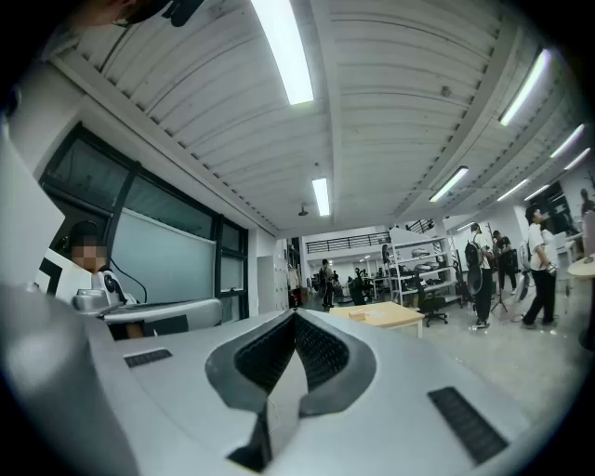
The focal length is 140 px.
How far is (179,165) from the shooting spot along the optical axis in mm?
1314

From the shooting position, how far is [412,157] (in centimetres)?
160.9

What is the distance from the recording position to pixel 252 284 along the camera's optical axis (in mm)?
2903

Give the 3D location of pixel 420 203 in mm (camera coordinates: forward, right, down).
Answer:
(2953, 3288, -996)

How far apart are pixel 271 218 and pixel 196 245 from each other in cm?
188.7

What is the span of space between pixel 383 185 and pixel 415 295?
2642 millimetres

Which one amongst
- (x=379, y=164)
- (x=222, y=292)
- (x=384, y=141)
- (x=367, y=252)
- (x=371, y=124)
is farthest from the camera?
(x=367, y=252)

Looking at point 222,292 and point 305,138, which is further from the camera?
point 222,292

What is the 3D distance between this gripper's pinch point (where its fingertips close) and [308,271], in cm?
676.5

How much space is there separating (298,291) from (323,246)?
254.4 cm

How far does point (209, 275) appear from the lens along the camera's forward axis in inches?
86.22

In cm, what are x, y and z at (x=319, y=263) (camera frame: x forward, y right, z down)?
(677.9, 111.9, 112.1)

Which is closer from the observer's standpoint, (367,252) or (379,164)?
(379,164)

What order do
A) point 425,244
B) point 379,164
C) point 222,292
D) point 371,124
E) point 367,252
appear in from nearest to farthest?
1. point 371,124
2. point 379,164
3. point 222,292
4. point 425,244
5. point 367,252

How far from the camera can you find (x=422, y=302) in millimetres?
2106

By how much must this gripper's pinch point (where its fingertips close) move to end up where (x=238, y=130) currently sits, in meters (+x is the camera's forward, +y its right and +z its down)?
(1.143, -0.628, -1.262)

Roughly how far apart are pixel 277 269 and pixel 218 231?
1428 millimetres

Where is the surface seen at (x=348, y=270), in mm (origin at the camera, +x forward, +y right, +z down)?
(6291, 2415, 1375)

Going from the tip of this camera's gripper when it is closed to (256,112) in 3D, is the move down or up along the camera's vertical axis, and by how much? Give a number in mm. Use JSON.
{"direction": "up", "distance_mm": 1331}

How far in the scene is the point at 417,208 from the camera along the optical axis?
327.4 centimetres

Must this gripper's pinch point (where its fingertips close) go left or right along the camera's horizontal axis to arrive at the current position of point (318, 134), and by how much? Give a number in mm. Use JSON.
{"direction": "right", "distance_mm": 261}

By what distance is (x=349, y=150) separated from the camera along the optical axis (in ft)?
5.327

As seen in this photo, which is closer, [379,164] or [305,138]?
[305,138]

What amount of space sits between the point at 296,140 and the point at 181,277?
7.868 ft

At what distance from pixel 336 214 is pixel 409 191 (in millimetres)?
1712

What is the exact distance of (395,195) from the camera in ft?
8.801

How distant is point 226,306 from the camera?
2464mm
